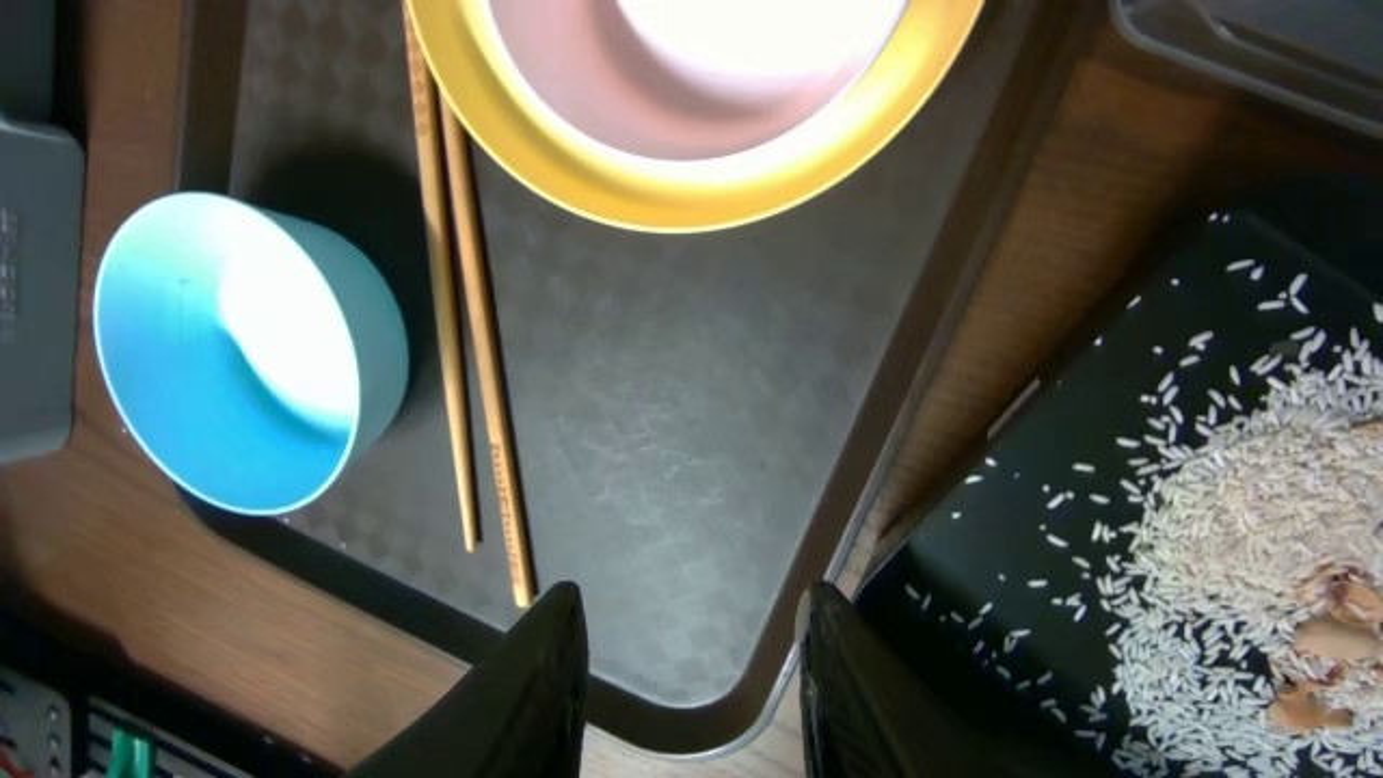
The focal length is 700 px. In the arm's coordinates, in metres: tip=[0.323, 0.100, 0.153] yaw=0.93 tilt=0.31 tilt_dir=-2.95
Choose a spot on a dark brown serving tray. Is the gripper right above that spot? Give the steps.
Dark brown serving tray: at (722, 355)
Going straight down, the gripper lands at: (794, 387)
Gap right in the image ≈ -0.026 m
Gap up in the image ≈ 0.010 m
Image right, in the arm's axes = (cos(yaw), sin(yaw)) = (cos(0.93), sin(0.93)) = (0.598, 0.802)
Image up, in the arm's axes = (-sin(yaw), cos(yaw)) = (-0.802, 0.598)
Move = gap right × image right + gap up × image up = -0.026 × (0.598, 0.802) + 0.010 × (-0.802, 0.598) = (-0.024, -0.015) m
Target = tip + move = (0.323, 0.100) + (-0.024, -0.015) = (0.299, 0.085) m
Length of the move = √((-0.024)² + (-0.015)²) = 0.028 m
Lined up (within 0.02 m)? 0.028 ≥ 0.02, so no
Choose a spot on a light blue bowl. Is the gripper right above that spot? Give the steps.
Light blue bowl: at (251, 344)
Going straight down, the gripper lands at: (794, 387)
Gap right in the image ≈ -0.237 m
Gap up in the image ≈ 0.005 m
Image right, in the arm's axes = (cos(yaw), sin(yaw)) = (cos(0.93), sin(0.93)) = (0.598, 0.802)
Image up, in the arm's axes = (-sin(yaw), cos(yaw)) = (-0.802, 0.598)
Move = gap right × image right + gap up × image up = -0.237 × (0.598, 0.802) + 0.005 × (-0.802, 0.598) = (-0.146, -0.187) m
Target = tip + move = (0.323, 0.100) + (-0.146, -0.187) = (0.177, -0.087) m
Length of the move = √((-0.146)² + (-0.187)²) = 0.237 m
Lined up (within 0.02 m)? 0.237 ≥ 0.02, so no
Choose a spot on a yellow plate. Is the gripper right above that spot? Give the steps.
Yellow plate: at (636, 193)
Going straight down, the gripper lands at: (794, 387)
Gap right in the image ≈ -0.054 m
Gap up in the image ≈ 0.066 m
Image right, in the arm's axes = (cos(yaw), sin(yaw)) = (cos(0.93), sin(0.93)) = (0.598, 0.802)
Image up, in the arm's axes = (-sin(yaw), cos(yaw)) = (-0.802, 0.598)
Move = gap right × image right + gap up × image up = -0.054 × (0.598, 0.802) + 0.066 × (-0.802, 0.598) = (-0.085, -0.004) m
Target = tip + move = (0.323, 0.100) + (-0.085, -0.004) = (0.238, 0.096) m
Length of the move = √((-0.085)² + (-0.004)²) = 0.085 m
Lined up (within 0.02 m)? 0.085 ≥ 0.02, so no
